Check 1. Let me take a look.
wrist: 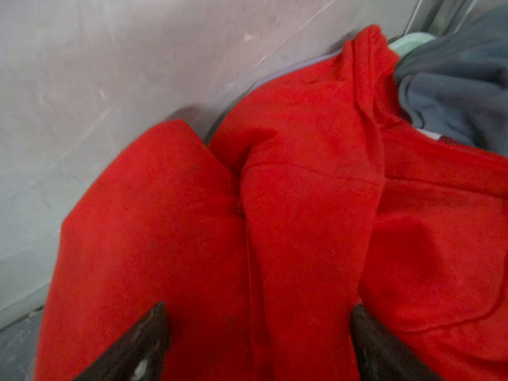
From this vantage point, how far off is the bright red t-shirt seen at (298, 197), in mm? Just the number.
113
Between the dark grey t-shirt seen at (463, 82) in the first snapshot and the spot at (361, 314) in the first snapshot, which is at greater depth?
dark grey t-shirt seen at (463, 82) in the first snapshot
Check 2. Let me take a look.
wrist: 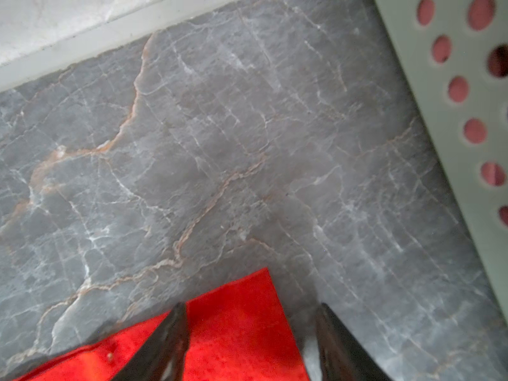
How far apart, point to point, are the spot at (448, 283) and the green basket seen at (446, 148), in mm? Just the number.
54
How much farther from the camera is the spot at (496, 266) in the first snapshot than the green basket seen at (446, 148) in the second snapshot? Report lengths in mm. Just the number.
32
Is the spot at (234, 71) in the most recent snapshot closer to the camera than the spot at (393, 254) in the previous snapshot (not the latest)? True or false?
True
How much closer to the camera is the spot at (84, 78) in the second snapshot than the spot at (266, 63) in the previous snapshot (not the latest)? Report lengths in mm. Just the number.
65
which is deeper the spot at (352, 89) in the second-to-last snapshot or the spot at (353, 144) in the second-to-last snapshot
spot at (352, 89) in the second-to-last snapshot
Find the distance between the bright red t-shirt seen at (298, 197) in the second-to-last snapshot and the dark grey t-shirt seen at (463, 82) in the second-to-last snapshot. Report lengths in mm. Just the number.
156
